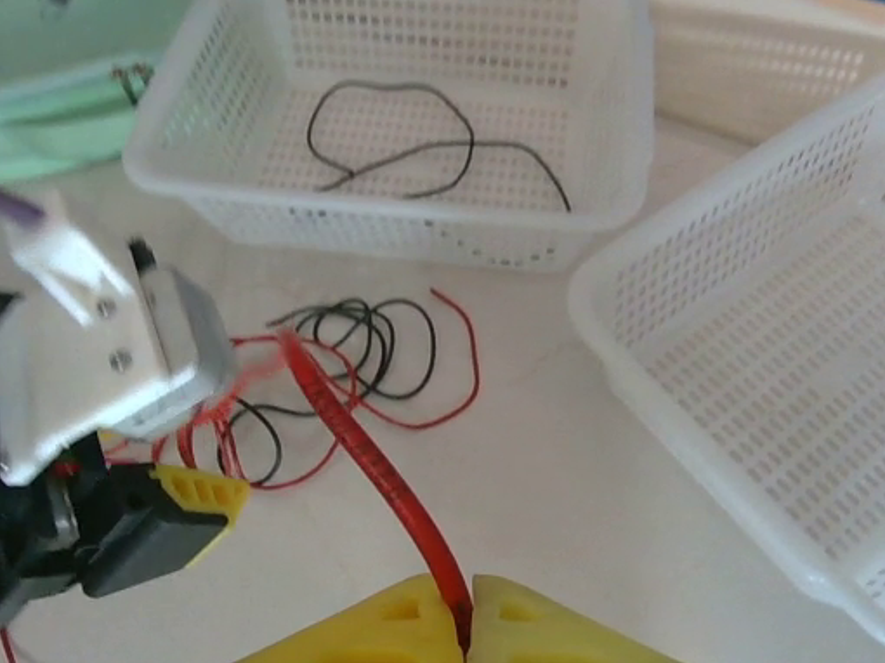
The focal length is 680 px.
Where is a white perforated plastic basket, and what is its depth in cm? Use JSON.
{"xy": [540, 54], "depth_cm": 58.5}
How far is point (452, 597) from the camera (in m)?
0.083
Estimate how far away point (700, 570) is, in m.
0.417
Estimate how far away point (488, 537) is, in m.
0.430
